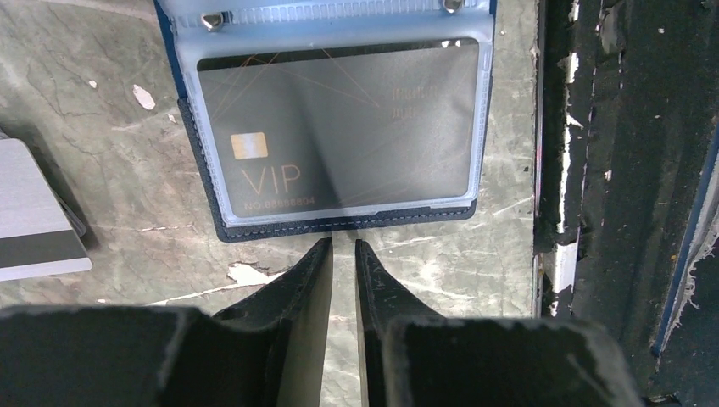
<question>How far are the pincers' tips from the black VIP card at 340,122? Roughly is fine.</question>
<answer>Around 5 centimeters.</answer>
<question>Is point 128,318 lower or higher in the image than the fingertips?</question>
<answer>Lower.</answer>
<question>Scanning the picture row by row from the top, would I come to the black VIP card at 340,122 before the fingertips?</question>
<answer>Yes.</answer>
